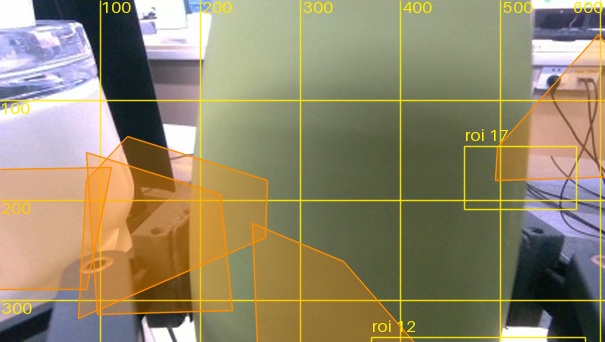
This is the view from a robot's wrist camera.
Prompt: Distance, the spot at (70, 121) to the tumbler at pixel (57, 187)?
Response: approx. 2.0cm

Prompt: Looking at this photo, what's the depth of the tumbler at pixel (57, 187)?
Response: approx. 8.8cm

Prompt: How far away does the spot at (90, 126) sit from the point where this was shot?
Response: approx. 9.9cm

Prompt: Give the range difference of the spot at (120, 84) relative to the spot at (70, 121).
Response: approx. 110.2cm

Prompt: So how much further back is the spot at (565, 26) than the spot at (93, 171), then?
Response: approx. 120.1cm

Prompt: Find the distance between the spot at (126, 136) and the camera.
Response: approx. 129.4cm

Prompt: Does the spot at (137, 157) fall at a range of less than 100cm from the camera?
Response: no

